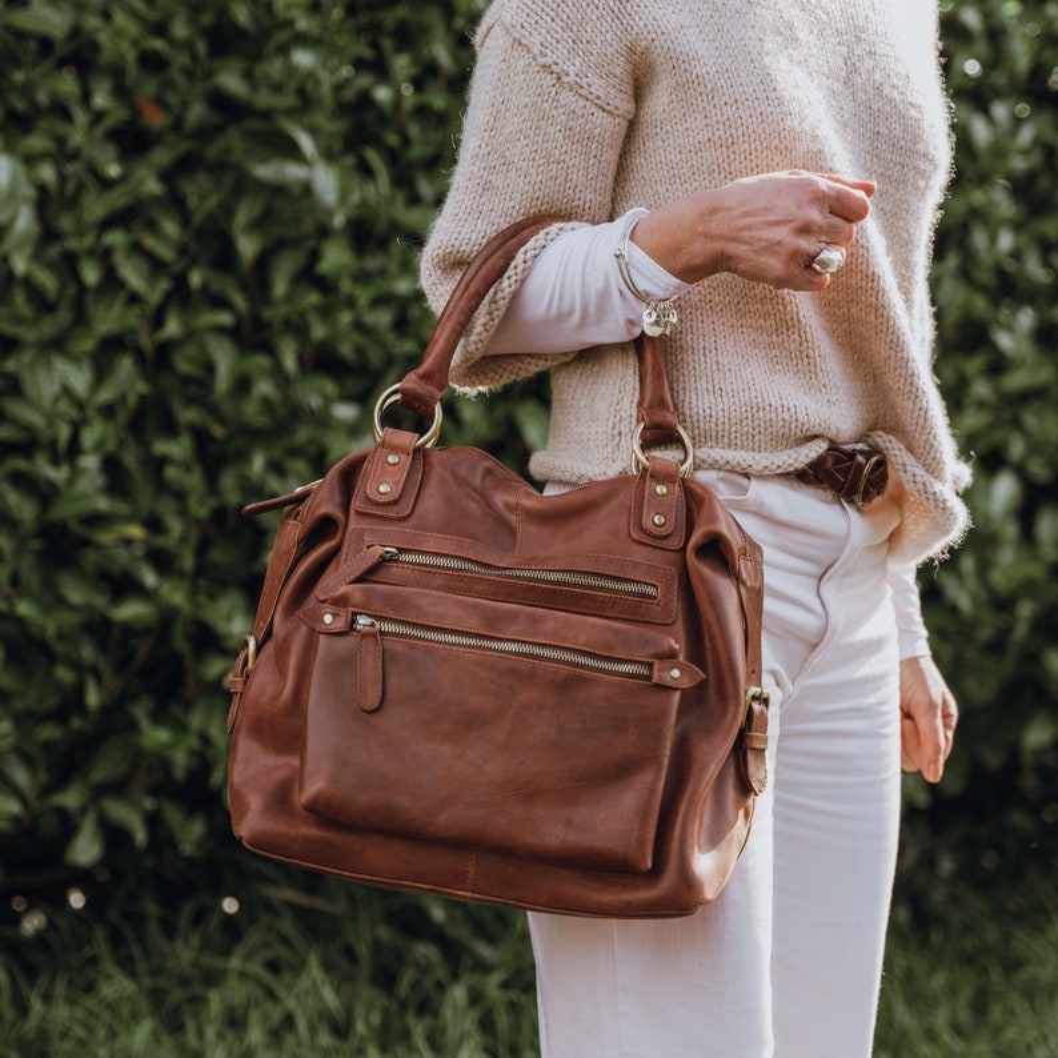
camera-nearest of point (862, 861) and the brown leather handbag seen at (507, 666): brown leather handbag seen at (507, 666)
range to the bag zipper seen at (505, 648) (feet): 4.4
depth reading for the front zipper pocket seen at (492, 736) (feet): 4.4
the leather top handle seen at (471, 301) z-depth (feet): 4.8
